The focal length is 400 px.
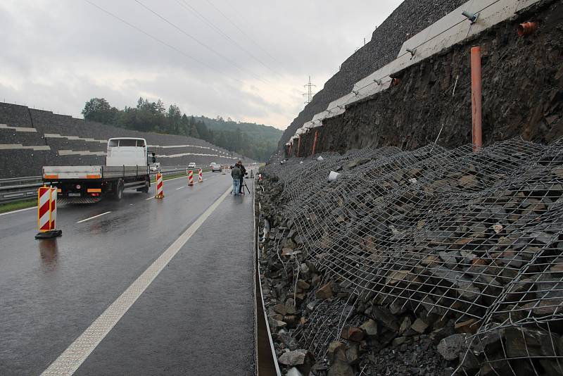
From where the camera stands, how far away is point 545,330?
99.4 inches

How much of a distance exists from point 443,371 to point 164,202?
1637 centimetres

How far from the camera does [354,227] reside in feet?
20.0

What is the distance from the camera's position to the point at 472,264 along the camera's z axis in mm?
3648

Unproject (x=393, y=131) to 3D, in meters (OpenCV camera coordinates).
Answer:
(3.90, -1.98, 14.05)

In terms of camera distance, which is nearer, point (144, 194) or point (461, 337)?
point (461, 337)

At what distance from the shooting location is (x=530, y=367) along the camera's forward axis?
7.95ft

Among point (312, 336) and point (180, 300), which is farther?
point (180, 300)

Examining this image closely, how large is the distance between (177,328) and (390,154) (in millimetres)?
7755

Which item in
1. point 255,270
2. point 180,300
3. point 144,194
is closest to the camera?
point 180,300

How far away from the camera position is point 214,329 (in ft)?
15.1

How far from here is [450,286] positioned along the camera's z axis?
3496 millimetres

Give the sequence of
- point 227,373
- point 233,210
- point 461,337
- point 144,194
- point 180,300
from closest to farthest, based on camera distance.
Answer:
point 461,337, point 227,373, point 180,300, point 233,210, point 144,194

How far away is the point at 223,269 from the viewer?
7199 mm

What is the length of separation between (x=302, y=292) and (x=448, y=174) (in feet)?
10.2

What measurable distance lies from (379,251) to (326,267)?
2.67ft

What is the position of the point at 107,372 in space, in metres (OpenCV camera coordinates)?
(-1.57, 1.66, 3.62)

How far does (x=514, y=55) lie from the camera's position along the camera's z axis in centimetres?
826

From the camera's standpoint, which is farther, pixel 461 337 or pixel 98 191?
pixel 98 191

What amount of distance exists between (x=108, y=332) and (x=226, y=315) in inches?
53.8

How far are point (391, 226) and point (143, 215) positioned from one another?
10.3m

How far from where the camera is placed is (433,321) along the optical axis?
3.33 meters

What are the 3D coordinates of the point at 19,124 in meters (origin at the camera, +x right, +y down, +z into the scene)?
(-23.70, -5.69, 36.31)
